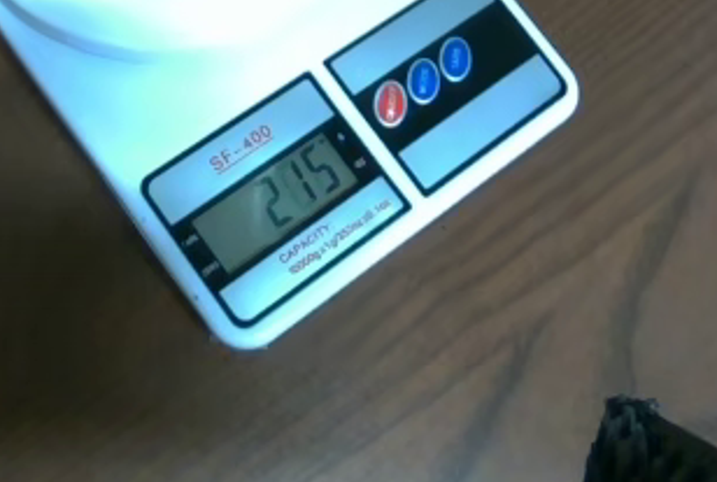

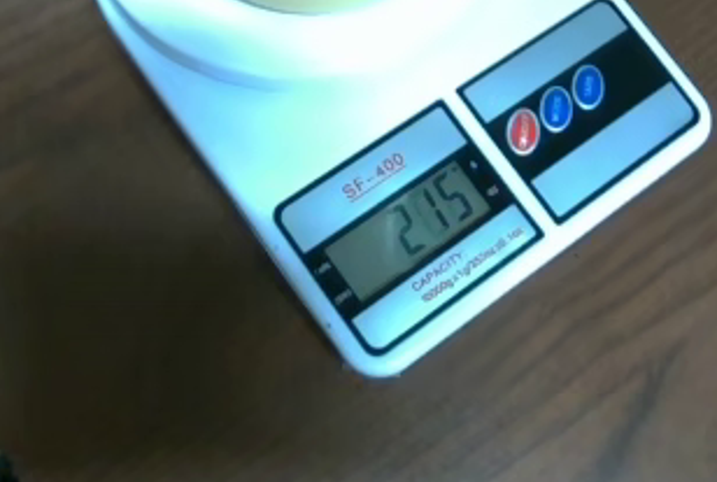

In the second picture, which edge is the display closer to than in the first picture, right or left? right
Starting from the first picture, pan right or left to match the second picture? left
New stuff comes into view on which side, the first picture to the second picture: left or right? left
